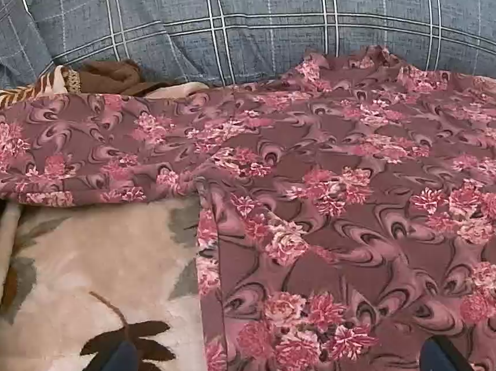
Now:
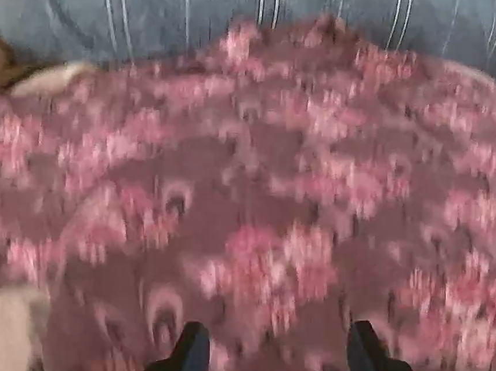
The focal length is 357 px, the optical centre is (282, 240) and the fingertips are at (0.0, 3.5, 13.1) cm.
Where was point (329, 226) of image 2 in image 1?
[368, 167]
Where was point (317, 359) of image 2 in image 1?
[358, 230]
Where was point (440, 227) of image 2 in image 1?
[448, 170]
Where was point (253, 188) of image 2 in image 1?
[321, 150]
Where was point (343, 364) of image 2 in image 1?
[376, 235]
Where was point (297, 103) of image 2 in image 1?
[353, 107]
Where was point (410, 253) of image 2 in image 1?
[422, 180]
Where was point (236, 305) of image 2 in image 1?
[308, 203]
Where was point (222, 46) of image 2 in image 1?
[299, 71]
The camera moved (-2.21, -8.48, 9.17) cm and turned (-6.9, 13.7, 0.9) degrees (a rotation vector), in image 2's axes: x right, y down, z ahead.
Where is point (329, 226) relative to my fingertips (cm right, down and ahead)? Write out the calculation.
Match in image 1: (368, 167)
Lens distortion: small
With the camera's turn undone = (368, 167) rotated by (6.9, -13.7, -0.9) degrees = (281, 123)
Parallax in y = 123 - 226 = -103 px
Pixels from centre = 123 - 240 = -117 px
Depth = (focal length · move down - pixels from centre · move ahead) / parallax = (357 · (-8.48) - (-117) · 9.17) / (-103) = (-3027.36 - (-1072.89)) / (-103) = -1954.47 / (-103) = 19.0 cm
Right of the camera = (x - centre x) · depth / focal length = (329 - 282) · 19.0 / 357 = 2.5 cm
Down from the camera = (y - centre y) · depth / focal length = (226 - 240) · 19.0 / 357 = -0.7 cm
From the fingertips = (right, down, depth) - fingertips = (2.5, -0.7, 19.0) - (0.0, 3.5, 13.1) = (2.5, -4.2, 5.9) cm
Between the fingers? no
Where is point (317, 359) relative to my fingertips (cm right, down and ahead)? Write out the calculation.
Match in image 1: (358, 230)
Lens distortion: small
With the camera's turn undone = (358, 230) rotated by (6.9, -13.7, -0.9) degrees = (271, 187)
Parallax in y = 187 - 359 = -172 px
Pixels from centre = 187 - 240 = -53 px
Depth = (focal length · move down - pixels from centre · move ahead) / parallax = (357 · (-8.48) - (-53) · 9.17) / (-172) = (-3027.36 - (-486.01)) / (-172) = -2541.35 / (-172) = 14.8 cm
Right of the camera ≈ 1.5 cm
Down from the camera ≈ 5.1 cm
From the fingertips = (right, down, depth) - fingertips = (1.5, 5.1, 14.8) - (0.0, 3.5, 13.1) = (1.5, 1.6, 1.7) cm
Between the fingers? no
